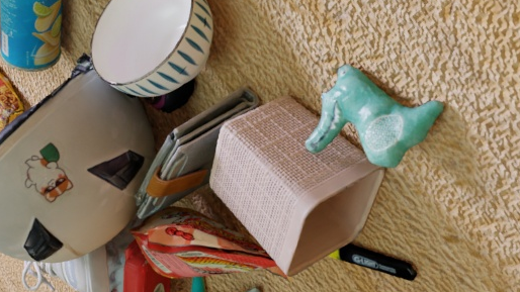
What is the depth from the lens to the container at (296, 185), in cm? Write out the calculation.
Edges: (239, 115), (350, 242)
Real size parallel to the image plane ~ 13.8 cm
Apparent size = sqrt((350 - 239)**2 + (242 - 115)**2) = 169 px
Focal length ~ 930 px
Depth = focal length * real size / apparent size = 930 * 13.8 / 169 = 75.9 cm
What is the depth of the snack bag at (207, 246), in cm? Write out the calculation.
Edges: (132, 232), (283, 274)
Real size parallel to the image plane ~ 14.3 cm
Apparent size = sqrt((283 - 132)**2 + (274 - 232)**2) = 157 px
Depth = focal length * real size / apparent size = 930 * 14.3 / 157 = 84.7 cm
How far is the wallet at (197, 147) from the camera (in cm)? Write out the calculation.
Edges: (251, 90), (136, 220)
Real size parallel to the image plane ~ 15.7 cm
Apparent size = sqrt((251 - 136)**2 + (220 - 90)**2) = 174 px
Depth = focal length * real size / apparent size = 930 * 15.7 / 174 = 83.9 cm
